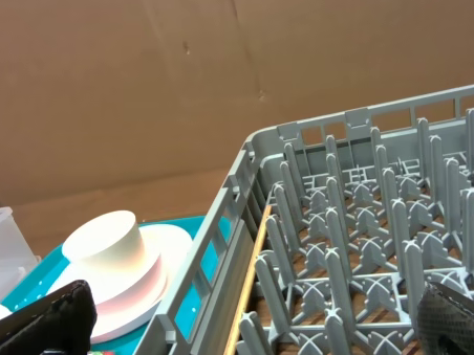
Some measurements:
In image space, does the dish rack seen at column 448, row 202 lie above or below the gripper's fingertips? above
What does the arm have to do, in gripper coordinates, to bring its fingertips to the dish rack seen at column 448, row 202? right: 18.2 cm, down: 8.7 cm and forward: 21.1 cm
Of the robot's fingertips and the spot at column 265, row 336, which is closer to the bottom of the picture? the spot at column 265, row 336
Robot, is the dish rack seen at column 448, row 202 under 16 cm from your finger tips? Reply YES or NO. NO
